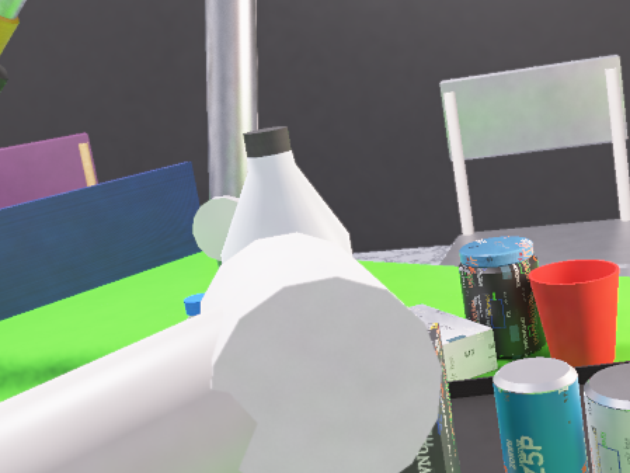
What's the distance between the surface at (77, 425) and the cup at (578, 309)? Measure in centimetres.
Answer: ~67.2 centimetres
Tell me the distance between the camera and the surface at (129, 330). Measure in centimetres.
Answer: ~132.6 centimetres
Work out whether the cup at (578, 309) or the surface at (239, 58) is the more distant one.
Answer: the surface at (239, 58)
